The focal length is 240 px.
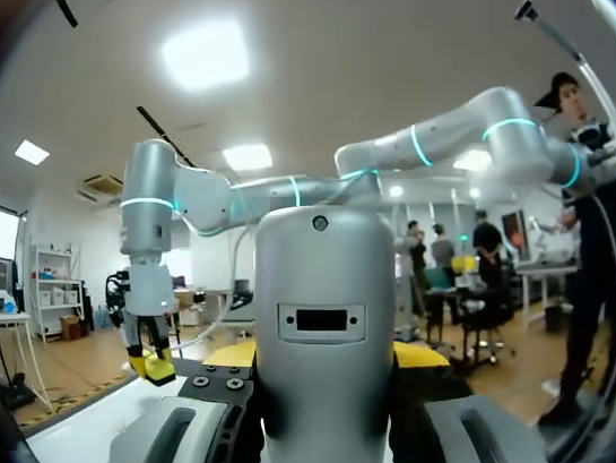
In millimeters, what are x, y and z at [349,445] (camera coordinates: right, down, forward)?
(13, 76, 59)

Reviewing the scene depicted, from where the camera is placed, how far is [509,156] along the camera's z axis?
0.28 meters

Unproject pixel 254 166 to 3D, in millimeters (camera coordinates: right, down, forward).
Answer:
(-817, -979, 3501)

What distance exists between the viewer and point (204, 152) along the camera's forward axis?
9.506 feet

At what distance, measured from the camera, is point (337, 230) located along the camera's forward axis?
72 millimetres

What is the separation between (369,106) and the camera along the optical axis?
230.9 centimetres

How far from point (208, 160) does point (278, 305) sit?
352.2 centimetres

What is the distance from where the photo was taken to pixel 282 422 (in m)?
0.07

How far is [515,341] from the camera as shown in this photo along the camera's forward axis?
5.259 ft

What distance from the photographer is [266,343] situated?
7.3cm

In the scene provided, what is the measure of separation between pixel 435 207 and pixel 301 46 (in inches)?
160.61

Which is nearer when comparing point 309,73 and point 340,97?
point 309,73

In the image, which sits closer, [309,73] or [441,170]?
[309,73]

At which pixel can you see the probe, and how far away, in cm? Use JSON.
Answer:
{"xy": [324, 302], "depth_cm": 6.9}

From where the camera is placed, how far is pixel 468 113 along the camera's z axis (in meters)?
0.34

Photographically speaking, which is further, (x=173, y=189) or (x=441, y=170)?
(x=441, y=170)

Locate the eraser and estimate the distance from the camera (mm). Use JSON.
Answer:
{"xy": [152, 366], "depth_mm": 304}

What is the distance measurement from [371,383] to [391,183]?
15.331 feet

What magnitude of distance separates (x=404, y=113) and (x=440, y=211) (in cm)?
269.7
